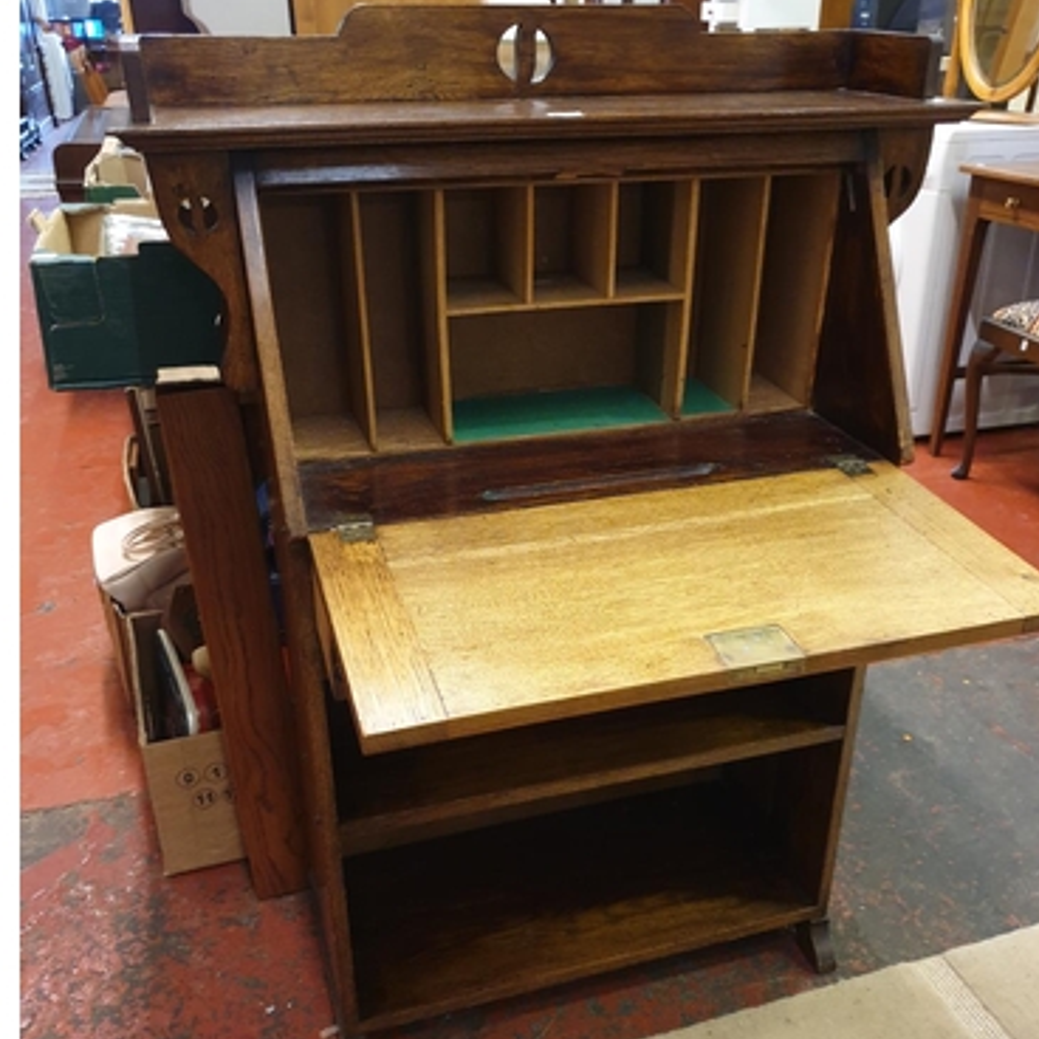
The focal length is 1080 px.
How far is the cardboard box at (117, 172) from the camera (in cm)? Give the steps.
Edges: (83, 180), (149, 180)
Physical size: about 21.8 cm
Size in pixels = 149 - 83 = 66 px
Depth = focal length * physical size / size in pixels = 1080 * 21.8 / 66 = 356.7 cm
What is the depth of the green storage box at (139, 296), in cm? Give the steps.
Edges: (33, 295), (222, 296)
Physical size: about 25.4 cm
Size in pixels = sqrt((222 - 33)^2 + (296 - 295)^2) = 189 px
Depth = focal length * physical size / size in pixels = 1080 * 25.4 / 189 = 145.1 cm
